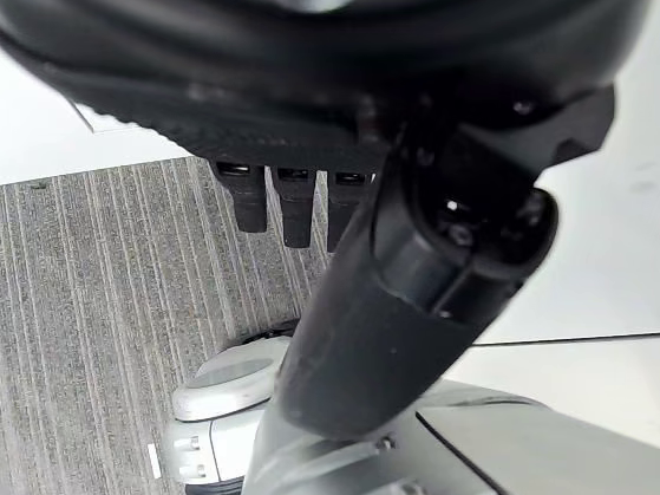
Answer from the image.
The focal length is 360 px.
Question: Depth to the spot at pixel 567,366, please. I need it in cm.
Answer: 24.9

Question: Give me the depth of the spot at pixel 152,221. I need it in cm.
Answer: 61.2

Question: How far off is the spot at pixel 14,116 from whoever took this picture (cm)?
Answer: 48.7

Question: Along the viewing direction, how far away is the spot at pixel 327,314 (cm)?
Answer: 6.1

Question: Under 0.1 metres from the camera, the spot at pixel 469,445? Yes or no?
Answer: Yes.

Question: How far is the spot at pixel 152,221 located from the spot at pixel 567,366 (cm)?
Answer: 60.3

